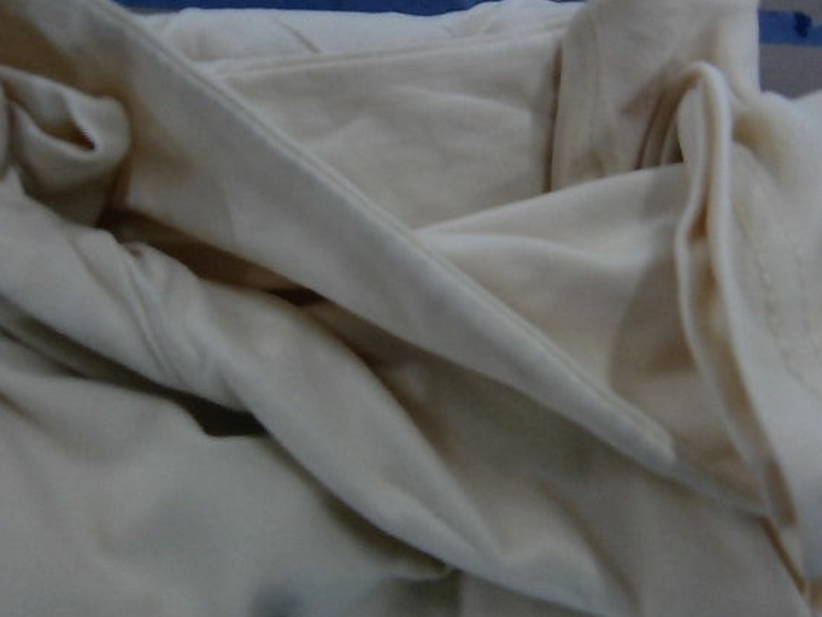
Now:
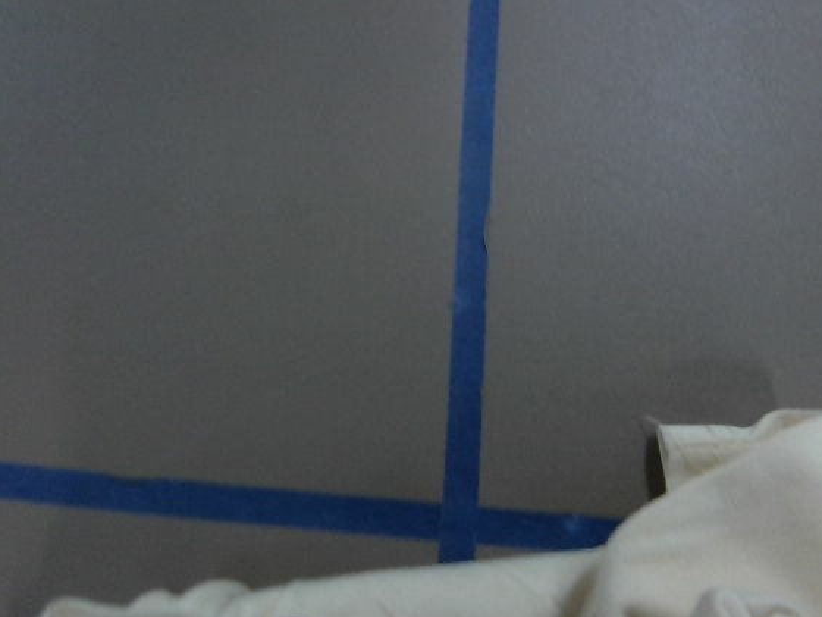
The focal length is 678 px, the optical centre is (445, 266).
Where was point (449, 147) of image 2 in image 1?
out of view
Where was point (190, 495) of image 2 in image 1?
out of view
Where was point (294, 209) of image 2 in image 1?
out of view
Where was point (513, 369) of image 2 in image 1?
out of view
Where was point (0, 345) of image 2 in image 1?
out of view
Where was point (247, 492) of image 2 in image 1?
out of view
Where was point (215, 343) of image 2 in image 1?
out of view
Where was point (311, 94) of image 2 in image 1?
out of view
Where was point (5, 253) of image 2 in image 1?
out of view
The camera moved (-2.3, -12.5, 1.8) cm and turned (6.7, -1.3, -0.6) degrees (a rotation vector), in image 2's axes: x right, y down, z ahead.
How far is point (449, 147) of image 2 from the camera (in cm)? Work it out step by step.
Match in image 1: out of view, so can't triangulate
Depth ≈ 21.3 cm
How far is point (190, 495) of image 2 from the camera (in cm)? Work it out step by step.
Match in image 1: out of view, so can't triangulate
Depth ≈ 19.1 cm
